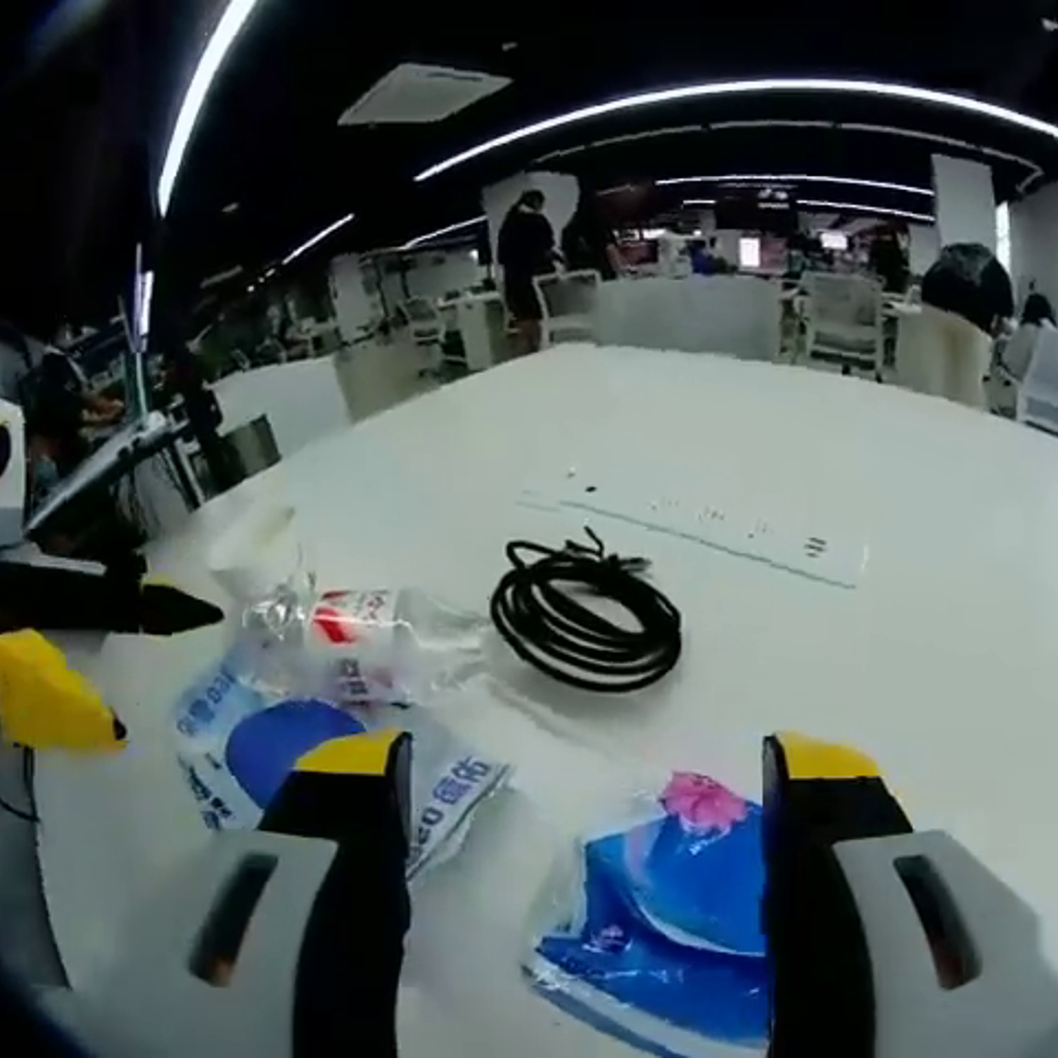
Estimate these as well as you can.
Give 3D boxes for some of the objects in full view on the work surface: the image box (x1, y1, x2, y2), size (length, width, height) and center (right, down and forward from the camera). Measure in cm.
- black coiled cable: [489, 529, 681, 692]; [14.9, 9.9, 4.1]; [3.2, 3.5, 27.2] cm

